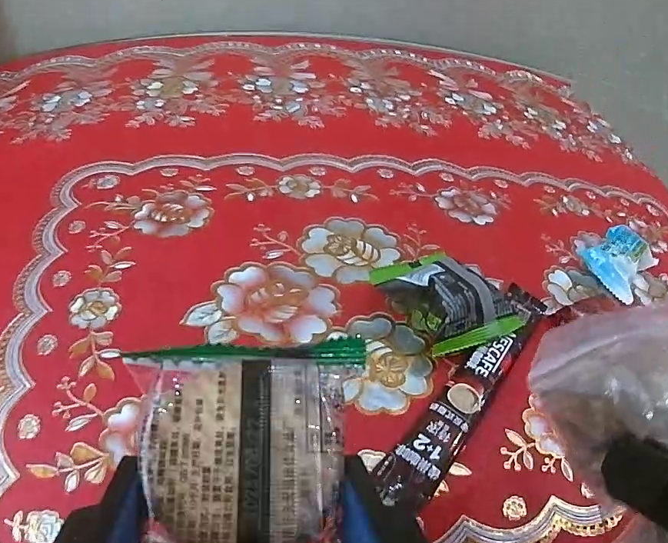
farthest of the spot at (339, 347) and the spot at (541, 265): the spot at (541, 265)
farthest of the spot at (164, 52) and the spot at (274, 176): the spot at (164, 52)
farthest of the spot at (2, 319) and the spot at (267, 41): the spot at (267, 41)
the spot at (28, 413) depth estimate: 17 centimetres
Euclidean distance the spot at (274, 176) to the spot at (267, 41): 31 centimetres
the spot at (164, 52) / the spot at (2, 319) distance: 40 centimetres
